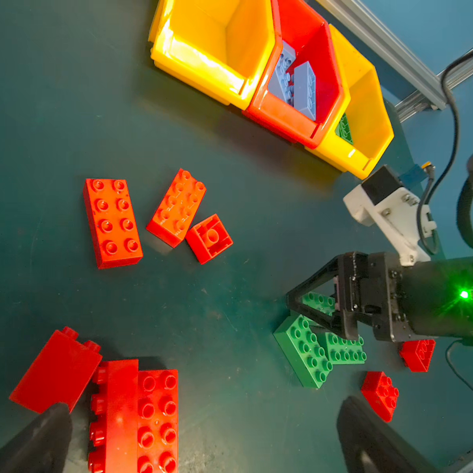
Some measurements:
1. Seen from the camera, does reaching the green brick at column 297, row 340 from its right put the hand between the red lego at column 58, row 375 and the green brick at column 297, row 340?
no
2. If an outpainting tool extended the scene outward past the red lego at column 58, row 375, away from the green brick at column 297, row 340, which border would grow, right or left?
left
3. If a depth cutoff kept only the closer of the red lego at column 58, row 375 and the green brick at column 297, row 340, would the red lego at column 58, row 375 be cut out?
no
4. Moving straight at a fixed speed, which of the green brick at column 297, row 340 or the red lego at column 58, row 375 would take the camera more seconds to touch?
the green brick
